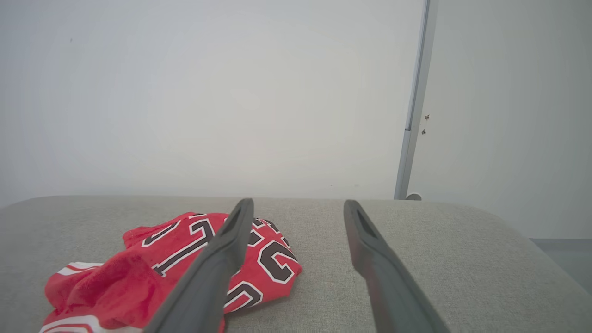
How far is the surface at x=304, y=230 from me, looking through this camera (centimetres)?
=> 34.8 centimetres, roughly.
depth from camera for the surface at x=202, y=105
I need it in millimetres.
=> 539 millimetres or so.
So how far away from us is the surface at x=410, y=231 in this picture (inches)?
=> 13.4 inches from the camera.
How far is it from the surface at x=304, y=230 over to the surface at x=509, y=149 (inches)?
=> roughly 23.1 inches
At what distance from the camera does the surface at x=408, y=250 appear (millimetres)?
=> It's 305 millimetres away.
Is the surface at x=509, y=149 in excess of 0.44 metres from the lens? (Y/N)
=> Y
